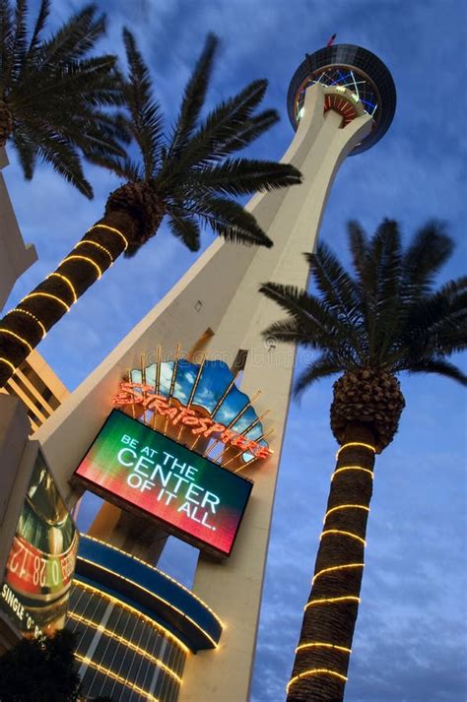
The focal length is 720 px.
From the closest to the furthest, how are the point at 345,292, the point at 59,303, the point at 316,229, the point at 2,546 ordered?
the point at 2,546, the point at 59,303, the point at 345,292, the point at 316,229

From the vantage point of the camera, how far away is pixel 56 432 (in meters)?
22.5

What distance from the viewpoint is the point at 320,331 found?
14914mm

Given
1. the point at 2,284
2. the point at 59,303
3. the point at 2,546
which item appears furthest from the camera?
the point at 2,284

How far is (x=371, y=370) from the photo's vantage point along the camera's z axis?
45.2 feet

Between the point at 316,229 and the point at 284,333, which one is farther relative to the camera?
the point at 316,229

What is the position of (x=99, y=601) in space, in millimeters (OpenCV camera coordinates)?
(-3645, 6782, 19484)

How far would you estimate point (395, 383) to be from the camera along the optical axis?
1362 cm

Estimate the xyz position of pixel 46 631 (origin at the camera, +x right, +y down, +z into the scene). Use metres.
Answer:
(-2.20, 3.31, 8.48)

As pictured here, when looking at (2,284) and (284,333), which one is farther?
(2,284)

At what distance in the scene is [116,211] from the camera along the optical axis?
14.2 metres

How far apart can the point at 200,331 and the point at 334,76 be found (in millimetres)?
29366

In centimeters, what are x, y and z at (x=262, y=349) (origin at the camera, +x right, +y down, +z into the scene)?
(131, -9, 3244)

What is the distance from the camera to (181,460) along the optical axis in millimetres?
24391

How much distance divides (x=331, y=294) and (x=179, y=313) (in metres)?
15.6

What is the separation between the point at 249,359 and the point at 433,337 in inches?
711

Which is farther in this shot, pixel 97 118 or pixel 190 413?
pixel 190 413

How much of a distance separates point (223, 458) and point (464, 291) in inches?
545

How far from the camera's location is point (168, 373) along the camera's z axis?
2664 cm

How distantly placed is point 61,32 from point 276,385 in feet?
57.1

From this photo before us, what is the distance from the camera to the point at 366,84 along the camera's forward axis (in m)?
51.8

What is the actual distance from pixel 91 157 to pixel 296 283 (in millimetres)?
19669

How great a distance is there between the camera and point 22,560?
8.00 m
